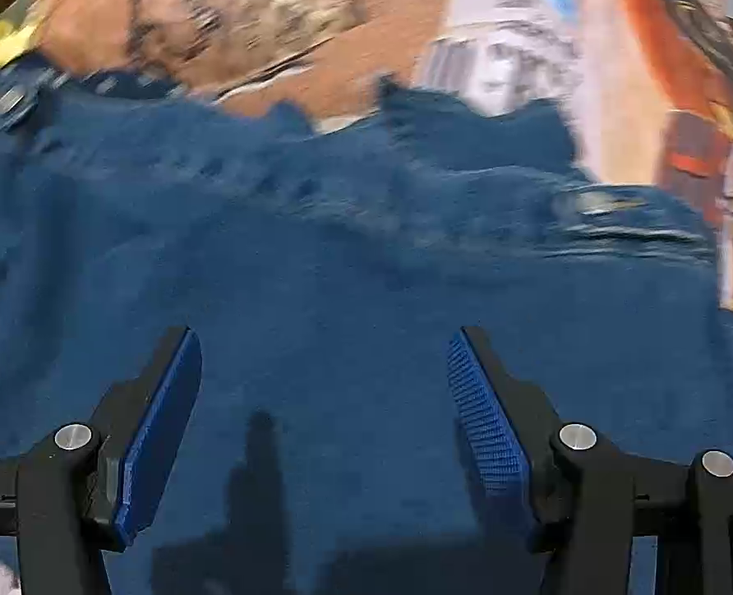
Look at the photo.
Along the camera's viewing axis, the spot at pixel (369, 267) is 20.5 centimetres out.
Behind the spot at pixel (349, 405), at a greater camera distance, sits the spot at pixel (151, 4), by 19.1 centimetres.
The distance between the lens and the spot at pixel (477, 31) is 33.0 centimetres.
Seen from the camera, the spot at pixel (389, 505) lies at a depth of 17.4 centimetres.
